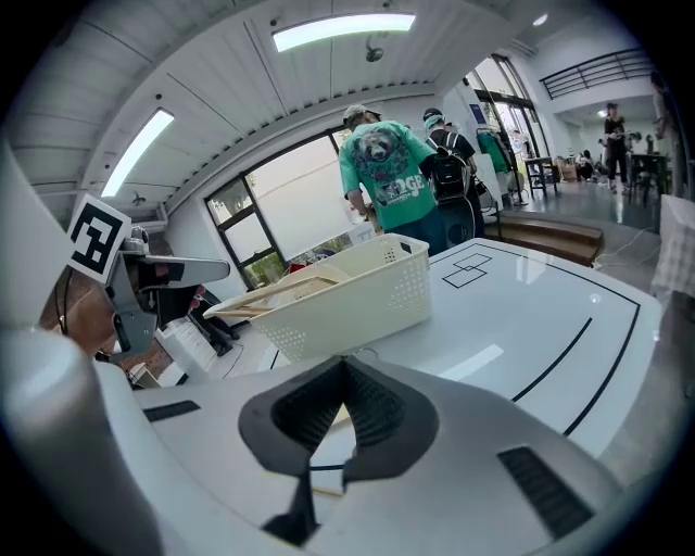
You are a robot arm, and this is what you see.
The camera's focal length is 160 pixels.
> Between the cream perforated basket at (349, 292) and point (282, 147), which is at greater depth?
point (282, 147)
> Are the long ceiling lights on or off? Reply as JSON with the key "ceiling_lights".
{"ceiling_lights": "on"}
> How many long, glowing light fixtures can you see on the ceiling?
Two lights
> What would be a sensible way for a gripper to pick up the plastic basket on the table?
Pinch its rim firmly and lift slowly, keeping it level so that nothing inside tips out.
